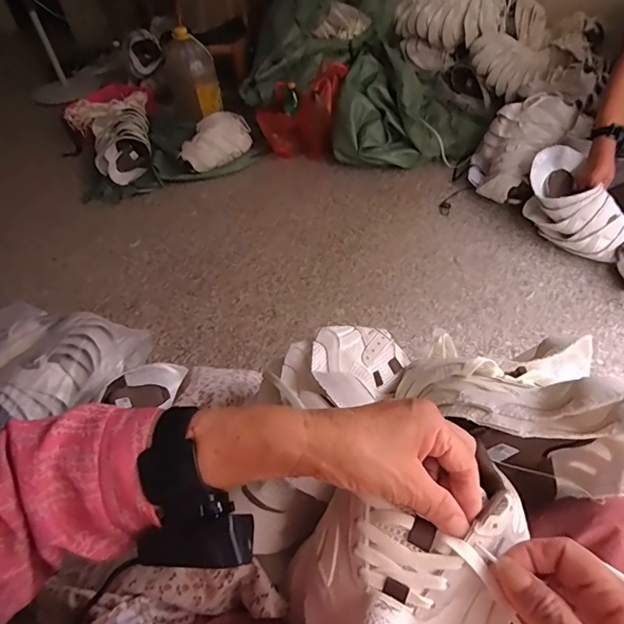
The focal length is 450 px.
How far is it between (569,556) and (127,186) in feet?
5.196

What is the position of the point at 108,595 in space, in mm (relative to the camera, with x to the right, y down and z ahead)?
(-164, 228, 361)

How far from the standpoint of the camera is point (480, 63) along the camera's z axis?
1.584 m

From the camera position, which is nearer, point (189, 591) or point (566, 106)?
point (189, 591)

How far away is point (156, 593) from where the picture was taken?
361mm

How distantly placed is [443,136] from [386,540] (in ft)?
5.100

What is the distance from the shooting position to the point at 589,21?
1.591m

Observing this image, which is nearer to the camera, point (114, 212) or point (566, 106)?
point (566, 106)

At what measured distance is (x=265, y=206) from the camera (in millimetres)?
1505

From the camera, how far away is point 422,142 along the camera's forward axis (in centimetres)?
154.9

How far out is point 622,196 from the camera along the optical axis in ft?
4.539

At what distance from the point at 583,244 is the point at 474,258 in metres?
0.262

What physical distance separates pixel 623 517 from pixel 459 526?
165mm

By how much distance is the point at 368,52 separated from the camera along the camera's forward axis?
1644mm

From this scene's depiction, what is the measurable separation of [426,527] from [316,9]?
1.771m

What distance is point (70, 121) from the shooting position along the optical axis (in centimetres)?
165.3

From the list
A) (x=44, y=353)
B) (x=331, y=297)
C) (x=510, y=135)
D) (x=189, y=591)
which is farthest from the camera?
(x=510, y=135)

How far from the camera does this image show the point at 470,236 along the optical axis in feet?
4.284

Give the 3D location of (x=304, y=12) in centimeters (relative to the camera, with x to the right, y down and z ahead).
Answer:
(-2.6, -106.4, 159.4)

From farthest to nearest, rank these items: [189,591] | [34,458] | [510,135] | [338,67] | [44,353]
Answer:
[338,67], [510,135], [44,353], [189,591], [34,458]

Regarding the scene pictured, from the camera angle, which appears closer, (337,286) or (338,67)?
(337,286)

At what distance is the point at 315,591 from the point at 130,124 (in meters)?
1.735

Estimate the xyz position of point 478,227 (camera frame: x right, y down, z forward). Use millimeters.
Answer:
(492, -249, 1329)
